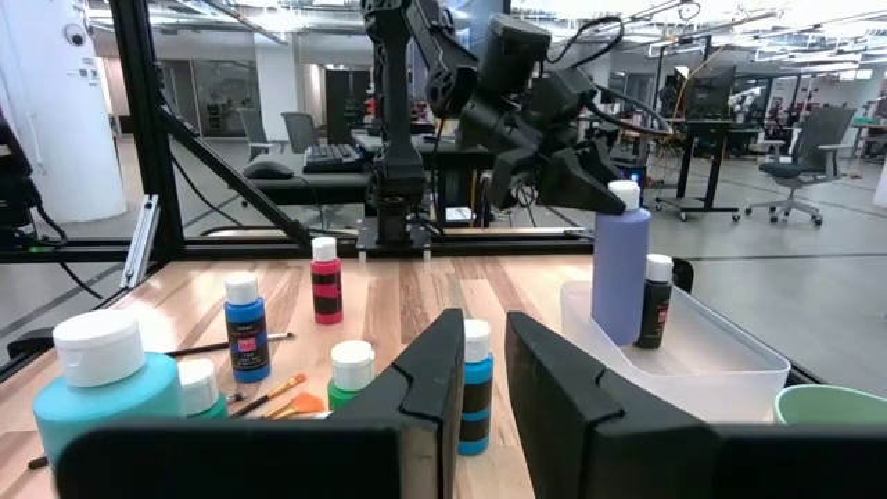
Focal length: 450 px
Input: After turning this image a quarter turn counterclockwise, is the small blue paint bottle located at x=244, y=305 below or above the small dark paint bottle located at x=657, y=283?
Output: Below.
Input: Should the operator aim the camera further left or right to frame the small dark paint bottle located at x=657, y=283 in the middle?
Output: Right.
Input: In the camera view, which side of the small blue paint bottle located at x=244, y=305, right or left, faces away from the gripper?
Output: Left.
